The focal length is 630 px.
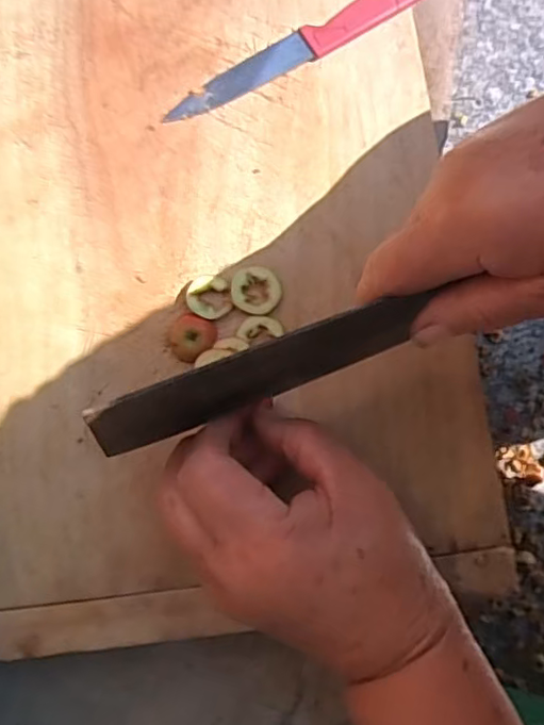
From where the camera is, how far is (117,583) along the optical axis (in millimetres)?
302

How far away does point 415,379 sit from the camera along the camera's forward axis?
322 millimetres

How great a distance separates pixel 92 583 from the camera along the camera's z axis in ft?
0.987

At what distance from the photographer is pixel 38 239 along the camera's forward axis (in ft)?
1.070

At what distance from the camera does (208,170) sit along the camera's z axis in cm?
33.9

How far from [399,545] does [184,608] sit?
0.374 ft

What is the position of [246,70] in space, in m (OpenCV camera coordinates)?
(-0.014, -0.163, 0.348)

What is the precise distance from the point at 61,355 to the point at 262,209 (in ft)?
0.425

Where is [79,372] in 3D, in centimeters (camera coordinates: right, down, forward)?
(-9.7, 0.4, 31.6)

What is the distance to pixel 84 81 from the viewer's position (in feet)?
1.123

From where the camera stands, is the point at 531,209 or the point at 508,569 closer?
the point at 531,209

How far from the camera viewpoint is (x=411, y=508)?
31.3cm

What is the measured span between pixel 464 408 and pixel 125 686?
219mm

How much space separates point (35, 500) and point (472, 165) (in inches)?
9.49

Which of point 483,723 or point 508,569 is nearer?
point 483,723

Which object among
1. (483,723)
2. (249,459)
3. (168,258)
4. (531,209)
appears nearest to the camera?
(531,209)

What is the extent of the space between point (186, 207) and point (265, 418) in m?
0.126

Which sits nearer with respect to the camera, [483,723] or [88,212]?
[483,723]

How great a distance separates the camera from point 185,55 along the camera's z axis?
348 millimetres

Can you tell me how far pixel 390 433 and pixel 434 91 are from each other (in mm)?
218

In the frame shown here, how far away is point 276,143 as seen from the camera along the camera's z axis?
0.343 meters

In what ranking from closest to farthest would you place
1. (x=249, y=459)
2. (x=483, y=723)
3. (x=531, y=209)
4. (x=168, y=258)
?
(x=531, y=209) → (x=483, y=723) → (x=249, y=459) → (x=168, y=258)

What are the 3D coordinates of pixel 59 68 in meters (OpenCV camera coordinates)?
(-0.118, -0.163, 0.343)
